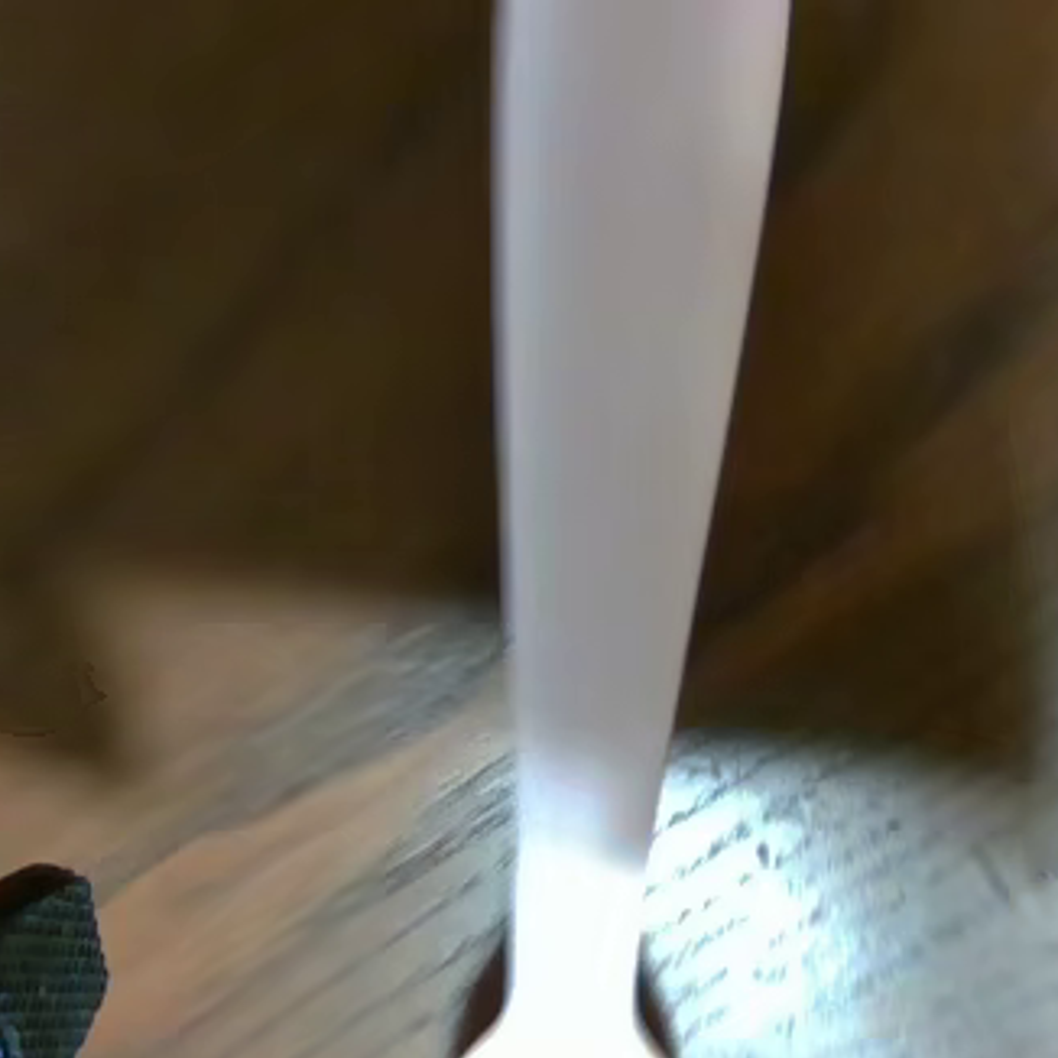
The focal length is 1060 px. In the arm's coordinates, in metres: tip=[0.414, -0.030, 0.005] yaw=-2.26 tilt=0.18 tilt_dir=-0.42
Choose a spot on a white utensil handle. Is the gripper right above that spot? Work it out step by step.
White utensil handle: at (640, 79)
Spot straight below the gripper: (590, 878)
Offset right in the picture ≈ 0.004 m
Offset up in the picture ≈ 0.076 m
Picture right, in the arm's axes = (cos(yaw), sin(yaw)) = (cos(-2.26), sin(-2.26)) = (-0.636, -0.772)
Picture up, in the arm's axes = (-sin(yaw), cos(yaw)) = (0.772, -0.636)
Move = offset right × picture right + offset up × picture up = 0.004 × (-0.636, -0.772) + 0.076 × (0.772, -0.636) = (0.056, -0.051) m
New position = tip + move = (0.414, -0.030) + (0.056, -0.051) = (0.470, -0.081) m
Distance to move = √(0.056² + (-0.051)²) = 0.076 m
Lined up (within 0.02 m)? 0.076 ≥ 0.02, so no
